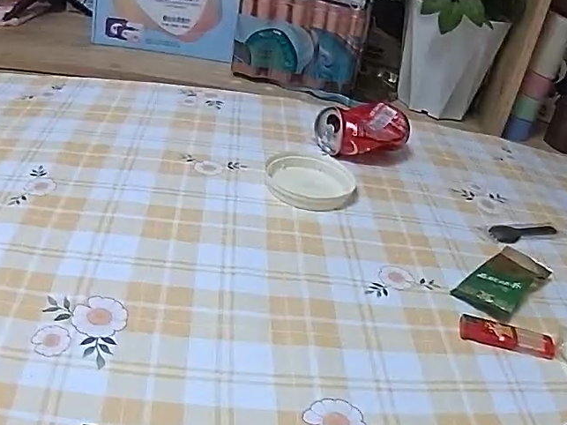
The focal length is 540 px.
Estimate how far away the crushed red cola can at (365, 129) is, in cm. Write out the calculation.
Actual size ≈ 11.0 cm
Endpoints: (315, 134), (409, 125)
Size in pixels = sqrt((409 - 315)^2 + (134 - 125)^2) = 94 px
Distance from the camera = focal length * actual size / size in pixels = 540 * 11.0 / 94 = 63.2 cm
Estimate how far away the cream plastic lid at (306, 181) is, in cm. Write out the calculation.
Actual size ≈ 9.0 cm
Endpoints: (267, 177), (355, 187)
Size in pixels = sqrt((355 - 267)^2 + (187 - 177)^2) = 89 px
Distance from the camera = focal length * actual size / size in pixels = 540 * 9.0 / 89 = 54.6 cm
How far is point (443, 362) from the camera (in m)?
0.39
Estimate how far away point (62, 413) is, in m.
0.28
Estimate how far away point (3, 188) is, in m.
0.43
